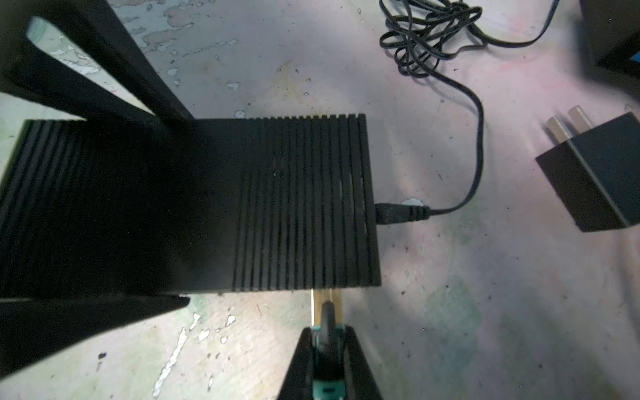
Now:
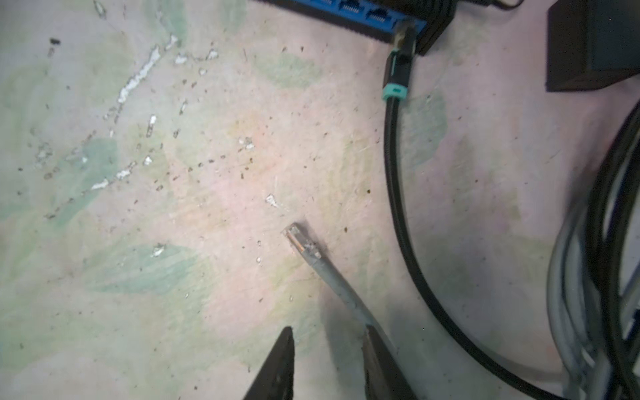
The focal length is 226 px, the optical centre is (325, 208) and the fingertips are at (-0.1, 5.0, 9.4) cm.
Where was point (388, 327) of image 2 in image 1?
out of view
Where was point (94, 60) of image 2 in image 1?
[133, 361]
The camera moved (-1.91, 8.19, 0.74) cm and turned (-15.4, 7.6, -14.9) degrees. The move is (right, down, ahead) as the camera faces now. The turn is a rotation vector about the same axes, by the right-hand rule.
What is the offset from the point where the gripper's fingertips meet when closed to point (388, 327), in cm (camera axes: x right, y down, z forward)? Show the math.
Match in image 1: out of view, so can't triangulate
Estimated depth ~ 13.7 cm
Right of the camera ~ 3.8 cm
Down from the camera ~ 6.7 cm
Offset = (right, down, depth) - fingertips = (3.8, 6.7, 13.7) - (-0.1, 5.0, 9.4) = (3.9, 1.7, 4.3) cm
Between the fingers? no
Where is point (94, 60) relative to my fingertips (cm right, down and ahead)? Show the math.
Match in image 1: (133, 361)
Lens distortion: small, but non-square pixels can throw off triangulation
Estimated depth ~ 11.1 cm
Right of the camera ~ -11.4 cm
Down from the camera ~ -6.9 cm
Offset = (right, down, depth) - fingertips = (-11.4, -6.9, 11.1) - (-0.1, 5.0, 9.4) = (-11.3, -11.9, 1.7) cm
Between the fingers? no
